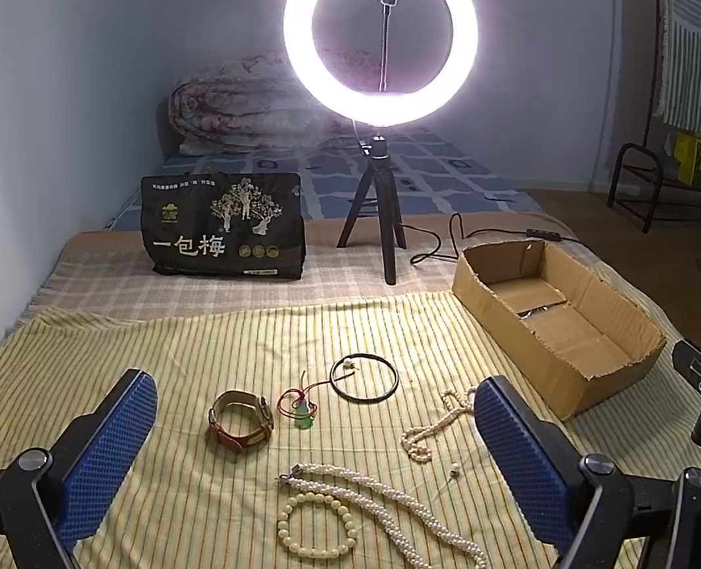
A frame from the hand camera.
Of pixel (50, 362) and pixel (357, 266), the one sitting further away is pixel (357, 266).
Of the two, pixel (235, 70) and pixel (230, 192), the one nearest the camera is pixel (230, 192).
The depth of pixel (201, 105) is 1.100 m.
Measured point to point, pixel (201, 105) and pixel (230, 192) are 0.770 m apart.
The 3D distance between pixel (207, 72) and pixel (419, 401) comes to 1.135 m.
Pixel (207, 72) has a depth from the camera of 1.063 m.
